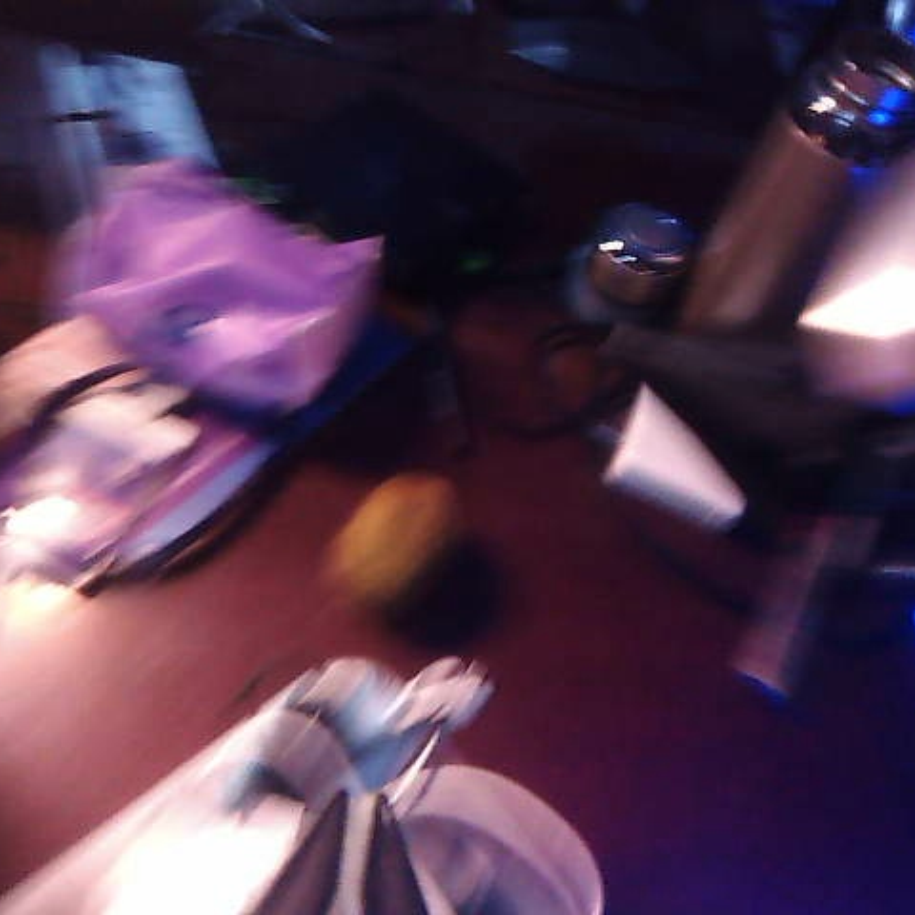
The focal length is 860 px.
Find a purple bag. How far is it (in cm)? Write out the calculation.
Pixel: (239, 305)
Opposite edges: (174, 382), (247, 200)
Size in the image = √((247 − 174)² + (382 − 200)²) = 196 px
Physical size ≈ 10.7 cm
Depth = focal length × physical size / size in the image = 860 × 10.7 / 196 = 46.9 cm
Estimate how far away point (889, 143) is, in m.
0.442
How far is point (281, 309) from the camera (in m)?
0.447
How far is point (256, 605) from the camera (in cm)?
44.7
